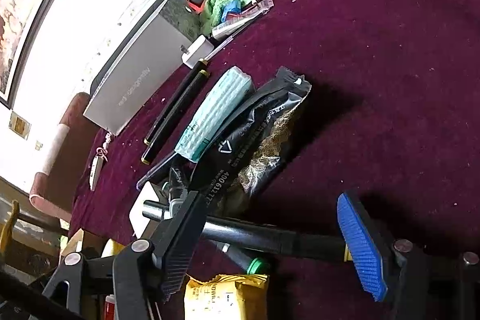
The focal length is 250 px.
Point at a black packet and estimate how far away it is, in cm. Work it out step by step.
Position in the image: (273, 109)
Edge pixels: (225, 120), (283, 163)
Span in the image = √((283 − 225)² + (163 − 120)²) = 72 px
Actual span ≈ 4.8 cm
Distance from the camera = focal length × actual span / span in the image = 250 × 4.8 / 72 = 16.7 cm
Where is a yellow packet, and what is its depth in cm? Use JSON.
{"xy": [225, 310], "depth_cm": 10.6}
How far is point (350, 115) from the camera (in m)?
0.156
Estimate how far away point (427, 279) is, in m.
0.053
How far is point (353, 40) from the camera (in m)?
0.188
